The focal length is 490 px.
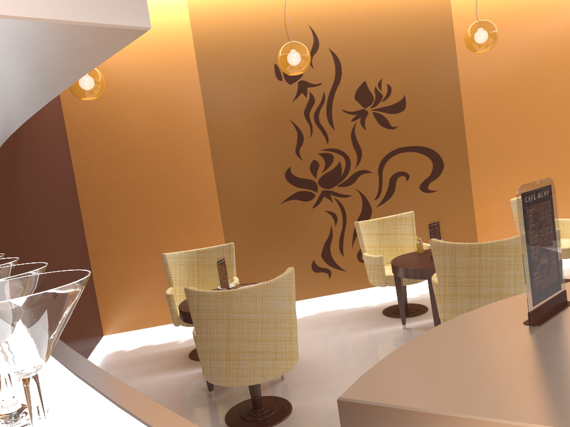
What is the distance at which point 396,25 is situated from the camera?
19.2ft

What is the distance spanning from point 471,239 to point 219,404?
12.8 feet

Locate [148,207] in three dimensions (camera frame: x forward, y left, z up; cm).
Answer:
(559, 155, 7)

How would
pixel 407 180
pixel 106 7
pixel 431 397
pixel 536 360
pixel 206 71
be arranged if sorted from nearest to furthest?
pixel 106 7 → pixel 431 397 → pixel 536 360 → pixel 206 71 → pixel 407 180

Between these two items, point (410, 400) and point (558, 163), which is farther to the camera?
point (558, 163)

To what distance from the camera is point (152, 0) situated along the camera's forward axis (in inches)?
215

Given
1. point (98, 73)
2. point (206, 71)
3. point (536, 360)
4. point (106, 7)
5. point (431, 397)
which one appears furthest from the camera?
point (206, 71)

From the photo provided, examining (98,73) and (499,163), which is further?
(499,163)

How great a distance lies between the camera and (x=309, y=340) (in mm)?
4779

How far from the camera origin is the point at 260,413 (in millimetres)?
3403

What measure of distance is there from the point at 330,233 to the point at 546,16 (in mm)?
3796

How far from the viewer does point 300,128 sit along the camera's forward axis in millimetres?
5770

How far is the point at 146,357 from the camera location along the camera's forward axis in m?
4.99

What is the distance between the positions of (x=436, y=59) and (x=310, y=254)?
280cm

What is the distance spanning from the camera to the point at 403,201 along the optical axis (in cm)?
600

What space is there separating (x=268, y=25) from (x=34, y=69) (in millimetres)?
5504

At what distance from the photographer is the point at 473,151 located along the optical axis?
20.0 feet

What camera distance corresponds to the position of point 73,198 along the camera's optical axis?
5.27m

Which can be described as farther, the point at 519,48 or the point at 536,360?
the point at 519,48

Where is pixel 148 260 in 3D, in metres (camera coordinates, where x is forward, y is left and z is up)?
(5.63, 1.55, -0.54)

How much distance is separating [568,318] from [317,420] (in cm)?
217

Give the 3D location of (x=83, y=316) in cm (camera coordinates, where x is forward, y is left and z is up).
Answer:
(498, 203, -104)

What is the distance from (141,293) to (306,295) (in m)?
1.91
